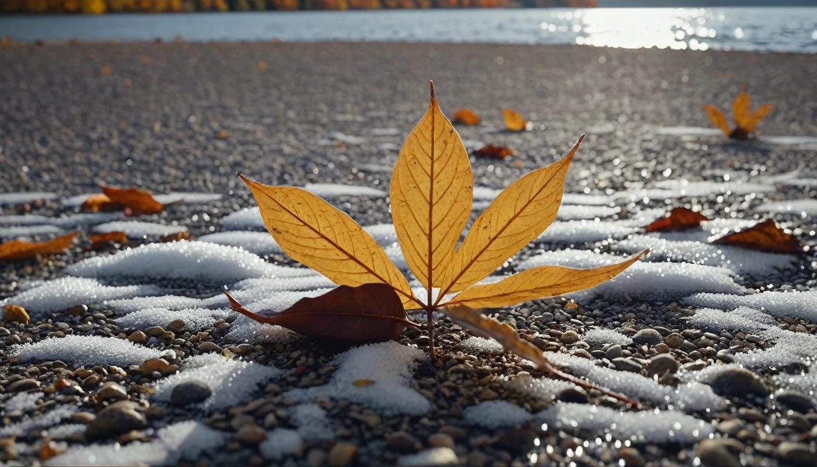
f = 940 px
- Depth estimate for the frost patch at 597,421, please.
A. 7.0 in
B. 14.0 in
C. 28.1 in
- B
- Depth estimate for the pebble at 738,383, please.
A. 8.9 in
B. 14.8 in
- B
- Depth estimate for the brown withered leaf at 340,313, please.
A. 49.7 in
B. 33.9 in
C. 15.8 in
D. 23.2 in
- C
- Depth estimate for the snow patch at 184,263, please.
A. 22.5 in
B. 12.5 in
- A
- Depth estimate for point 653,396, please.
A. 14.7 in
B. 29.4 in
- A
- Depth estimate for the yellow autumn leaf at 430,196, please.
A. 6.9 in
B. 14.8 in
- B
